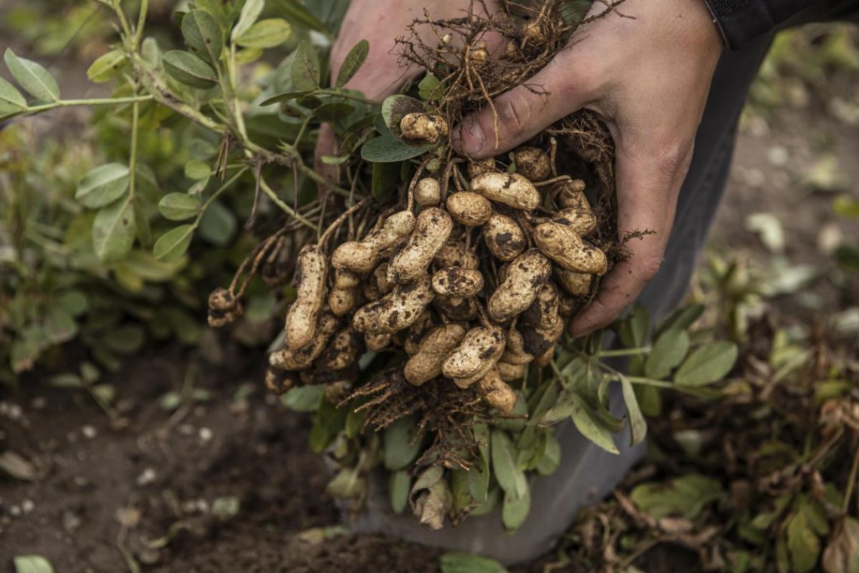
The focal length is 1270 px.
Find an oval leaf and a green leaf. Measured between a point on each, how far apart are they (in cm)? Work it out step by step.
Oval leaf: at (707, 364), depth ~ 58.4 cm
Green leaf: at (677, 496), depth ~ 63.6 cm
Gap across the image ~ 6.9 cm
Depth gap = 63.6 - 58.4 = 5.2 cm
Straight-line distance = sqrt(gap across the image**2 + depth gap**2) = sqrt(6.9**2 + 5.2**2) = 8.6 cm
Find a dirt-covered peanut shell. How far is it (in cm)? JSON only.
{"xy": [307, 297], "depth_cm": 48.3}
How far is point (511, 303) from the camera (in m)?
0.464
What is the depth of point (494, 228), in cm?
47.0
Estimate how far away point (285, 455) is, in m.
0.684
